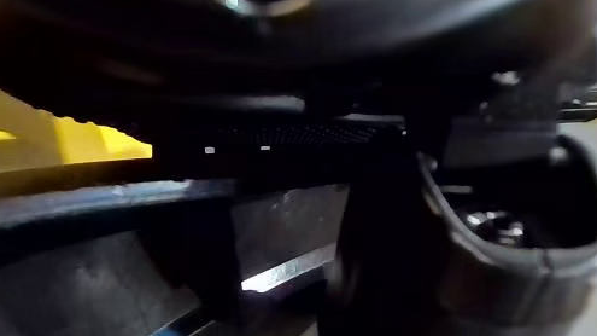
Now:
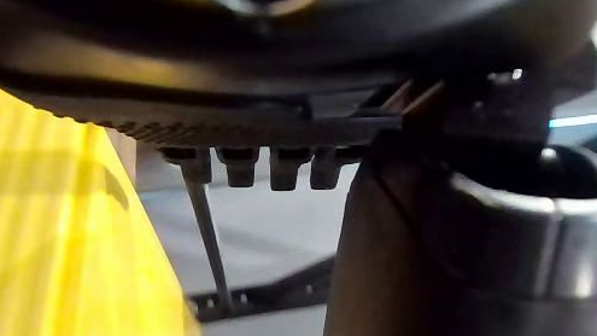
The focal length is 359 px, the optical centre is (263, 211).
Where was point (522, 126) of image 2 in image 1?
on the gripper
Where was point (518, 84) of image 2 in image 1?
on the gripper
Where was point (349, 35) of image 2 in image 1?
on the gripper
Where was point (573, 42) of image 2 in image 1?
on the gripper
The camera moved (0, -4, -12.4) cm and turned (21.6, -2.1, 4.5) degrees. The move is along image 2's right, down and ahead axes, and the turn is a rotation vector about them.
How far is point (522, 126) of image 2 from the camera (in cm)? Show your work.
Match in image 1: it moves with the camera, so can't triangulate
Depth by eye ~ 5.5 cm
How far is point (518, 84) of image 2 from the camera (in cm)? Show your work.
Match in image 1: it moves with the camera, so can't triangulate
Depth by eye ~ 5.1 cm
